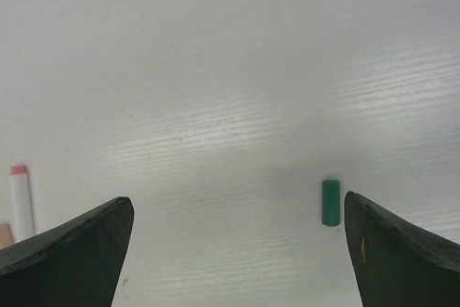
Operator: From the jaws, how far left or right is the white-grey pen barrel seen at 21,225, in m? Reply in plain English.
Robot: It's 0.191 meters left.
